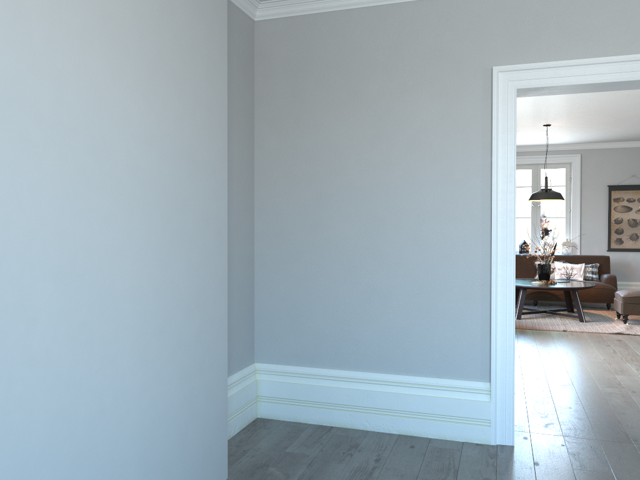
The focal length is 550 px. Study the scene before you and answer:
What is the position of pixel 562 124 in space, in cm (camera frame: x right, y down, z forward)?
(342, -158, 782)

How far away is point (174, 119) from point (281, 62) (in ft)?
5.02

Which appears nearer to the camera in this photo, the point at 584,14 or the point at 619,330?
the point at 584,14

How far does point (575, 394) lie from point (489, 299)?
5.17ft

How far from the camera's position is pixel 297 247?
11.9 feet

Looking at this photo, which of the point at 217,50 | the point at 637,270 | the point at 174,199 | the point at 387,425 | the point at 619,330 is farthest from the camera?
the point at 637,270

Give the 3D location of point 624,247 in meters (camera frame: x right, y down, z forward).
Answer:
(5.18, 0.18, 9.45)

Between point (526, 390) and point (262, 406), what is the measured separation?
6.87ft

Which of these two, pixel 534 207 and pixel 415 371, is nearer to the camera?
pixel 415 371

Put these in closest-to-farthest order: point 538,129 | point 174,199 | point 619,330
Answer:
point 174,199, point 619,330, point 538,129

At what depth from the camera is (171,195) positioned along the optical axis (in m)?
2.31

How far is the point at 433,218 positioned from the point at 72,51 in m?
2.22

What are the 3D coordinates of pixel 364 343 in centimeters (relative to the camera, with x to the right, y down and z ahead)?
(28, 68, 351)

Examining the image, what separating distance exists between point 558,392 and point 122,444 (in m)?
3.43

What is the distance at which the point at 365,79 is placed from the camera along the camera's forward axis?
348 cm

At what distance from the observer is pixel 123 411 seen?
2.02 metres

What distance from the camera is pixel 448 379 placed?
11.0ft

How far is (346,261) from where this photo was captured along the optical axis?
3537 millimetres

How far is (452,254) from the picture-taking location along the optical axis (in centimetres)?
333

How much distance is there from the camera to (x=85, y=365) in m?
1.84

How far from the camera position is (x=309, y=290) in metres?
3.62

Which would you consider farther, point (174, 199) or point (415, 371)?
point (415, 371)

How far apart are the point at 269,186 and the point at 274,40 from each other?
0.96 m
